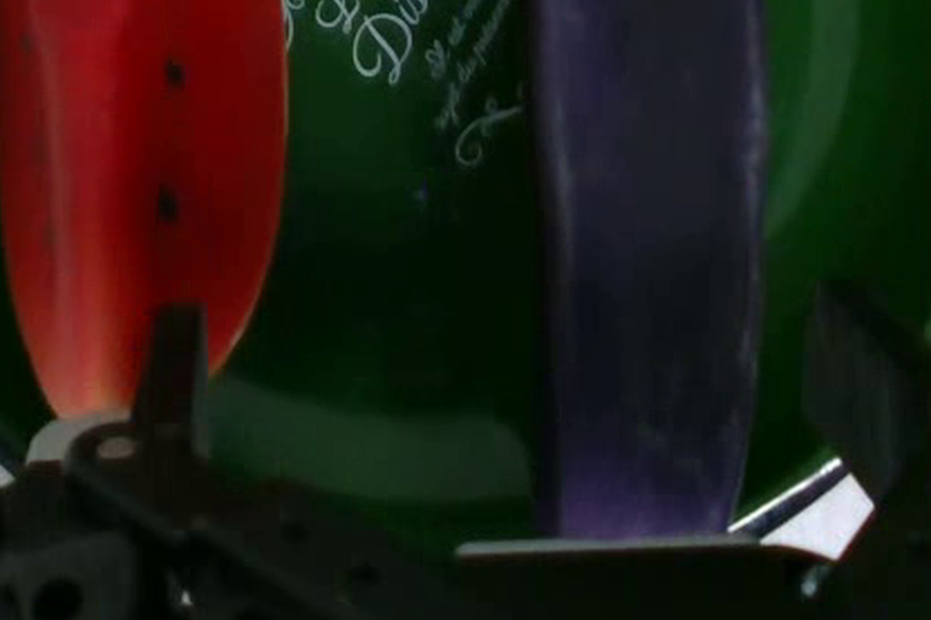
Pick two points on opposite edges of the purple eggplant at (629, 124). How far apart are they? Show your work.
Real size ≈ 3.7 cm
Edges: (535, 127), (764, 121)
Size in the image = sqrt((764 - 535)^2 + (127 - 121)^2) = 229 px
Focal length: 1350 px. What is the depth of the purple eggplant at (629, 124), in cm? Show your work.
Depth = focal length * real size / size in the image = 1350 * 3.7 / 229 = 21.8 cm
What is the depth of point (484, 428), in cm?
26.7
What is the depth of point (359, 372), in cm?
27.0
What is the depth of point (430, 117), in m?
0.270
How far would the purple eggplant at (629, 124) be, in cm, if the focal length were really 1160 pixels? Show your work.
Depth = focal length * real size / size in the image = 1160 * 3.7 / 229 = 18.7 cm
